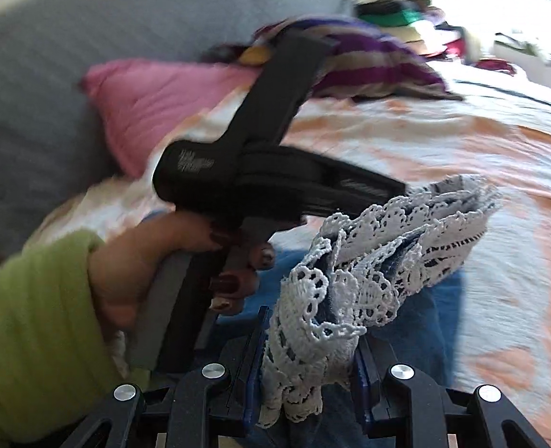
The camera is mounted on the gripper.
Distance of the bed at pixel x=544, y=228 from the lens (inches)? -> about 10.8 in
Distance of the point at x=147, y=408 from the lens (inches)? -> about 2.5 in
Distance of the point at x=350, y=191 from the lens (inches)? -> about 4.4 in
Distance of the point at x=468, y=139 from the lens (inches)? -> about 19.3 in
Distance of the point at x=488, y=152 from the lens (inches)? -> about 17.6 in
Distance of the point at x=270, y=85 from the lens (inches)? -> about 5.0 in
